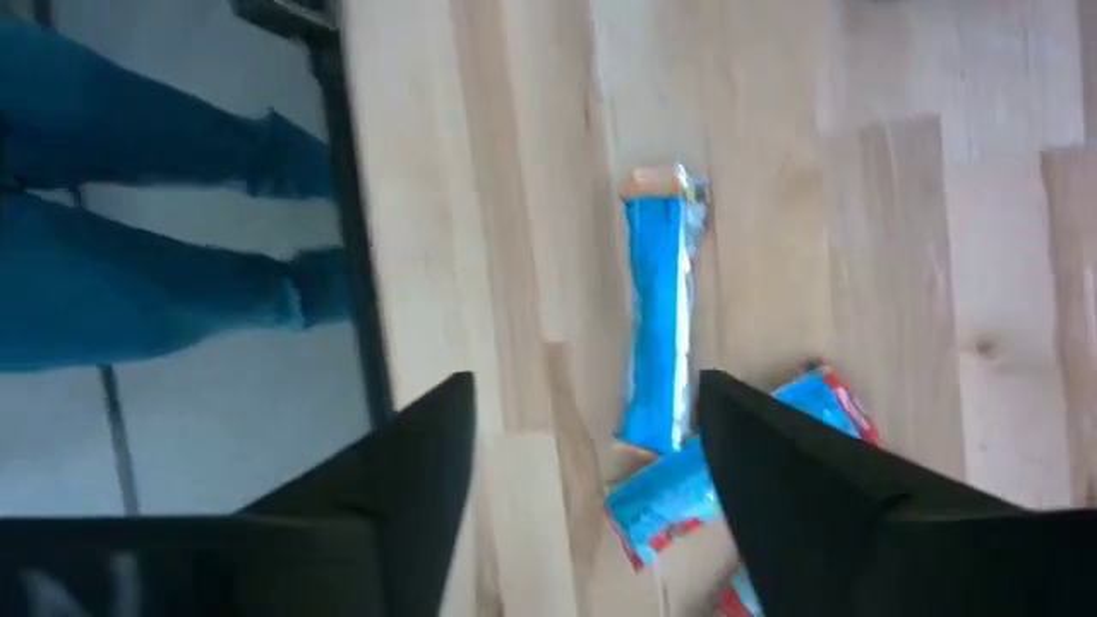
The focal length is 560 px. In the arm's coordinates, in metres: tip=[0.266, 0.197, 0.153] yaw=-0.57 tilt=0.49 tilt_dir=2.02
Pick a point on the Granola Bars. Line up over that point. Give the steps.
Granola Bars: pixel (653, 317)
Spot straight below the gripper: (713, 311)
Offset right in the image ≈ -0.022 m
Offset up in the image ≈ -0.001 m
Image right, in the arm's axes = (cos(yaw), sin(yaw)) = (cos(-0.57), sin(-0.57)) = (0.842, -0.540)
Image up, in the arm's axes = (-sin(yaw), cos(yaw)) = (0.540, 0.842)
Move = offset right × image right + offset up × image up = -0.022 × (0.842, -0.540) + (-0.001) × (0.540, 0.842) = (-0.019, 0.011) m
Goal = tip + move = (0.266, 0.197) + (-0.019, 0.011) = (0.247, 0.208) m
Distance to move = √((-0.019)² + 0.011²) = 0.022 m
Lined up before moving (within 0.02 m)? 0.022 ≥ 0.02, so no
